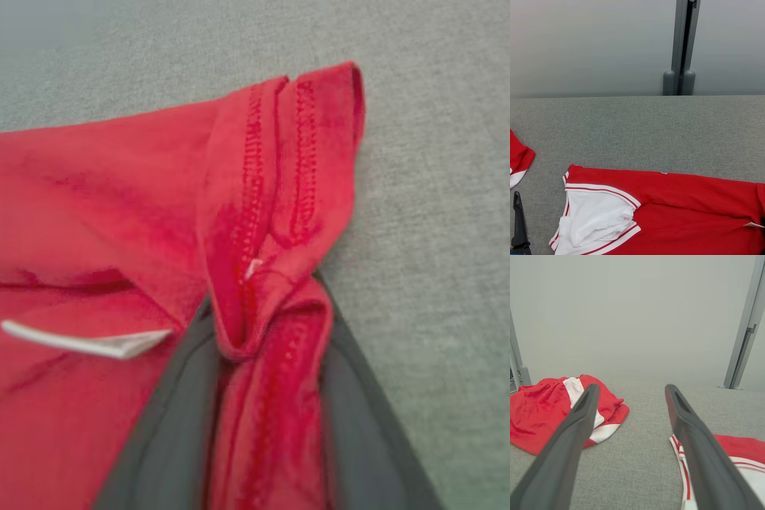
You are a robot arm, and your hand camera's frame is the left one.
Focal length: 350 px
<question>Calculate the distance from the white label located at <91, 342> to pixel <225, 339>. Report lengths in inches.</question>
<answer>1.7</answer>
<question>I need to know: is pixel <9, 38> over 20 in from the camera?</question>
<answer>No</answer>
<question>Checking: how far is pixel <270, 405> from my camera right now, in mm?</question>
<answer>71</answer>
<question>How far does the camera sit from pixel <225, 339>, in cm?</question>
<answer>7.9</answer>
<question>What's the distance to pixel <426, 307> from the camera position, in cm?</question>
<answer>8.9</answer>
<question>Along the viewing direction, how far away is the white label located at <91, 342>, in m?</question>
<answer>0.097</answer>
